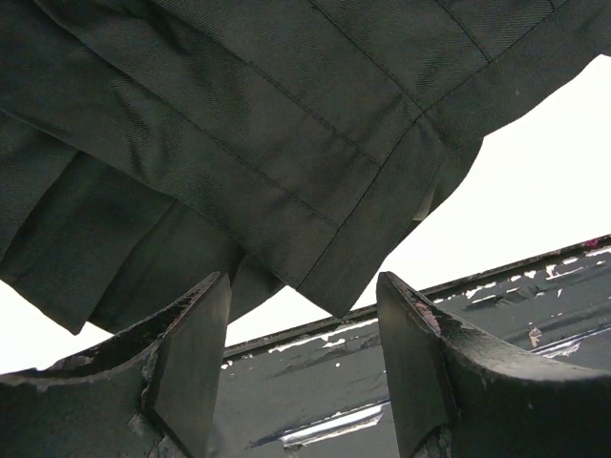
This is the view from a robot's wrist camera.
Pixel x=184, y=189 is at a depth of 0.22 metres.
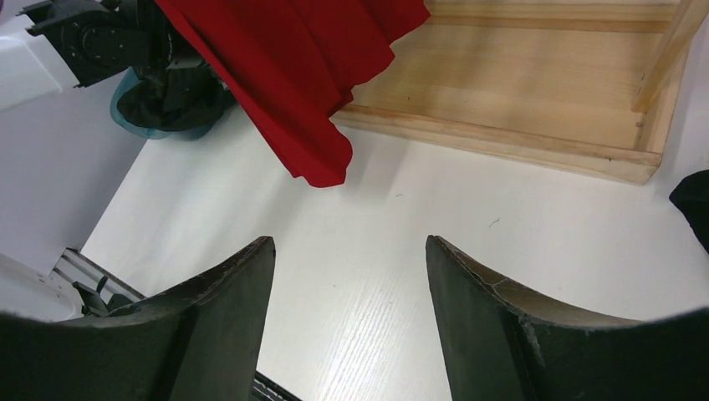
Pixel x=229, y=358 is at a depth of 0.09 metres.
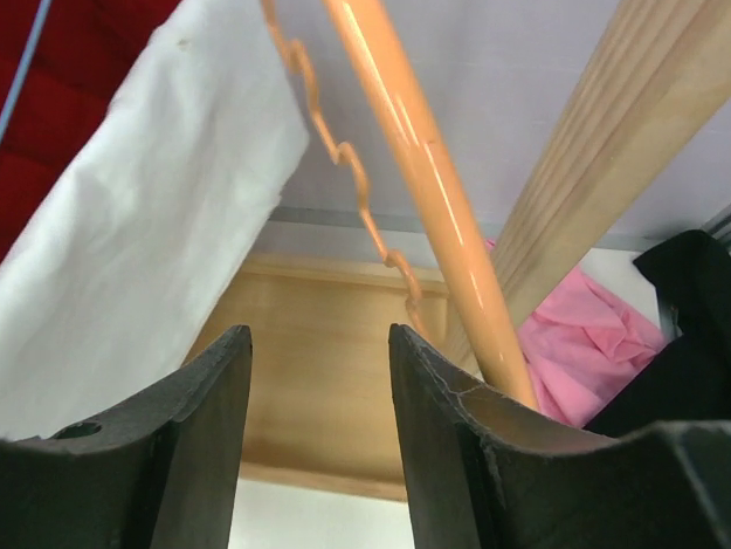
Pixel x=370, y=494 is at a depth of 0.48 metres.
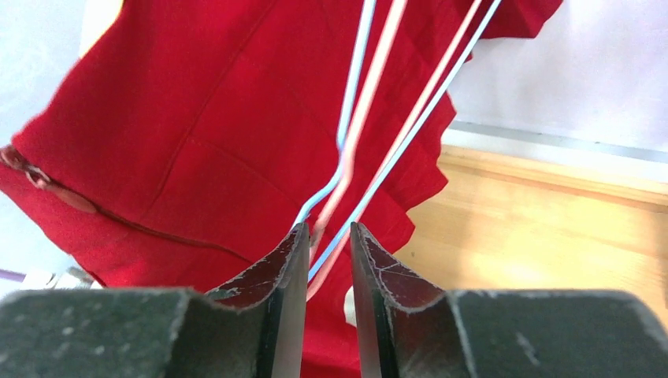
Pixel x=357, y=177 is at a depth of 0.27 metres.
